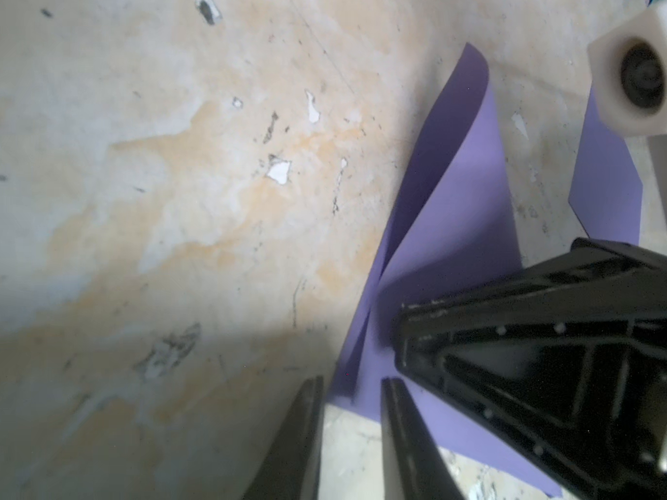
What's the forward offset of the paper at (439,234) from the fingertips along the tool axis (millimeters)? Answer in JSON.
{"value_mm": 49}
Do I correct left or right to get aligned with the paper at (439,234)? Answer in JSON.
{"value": "right"}
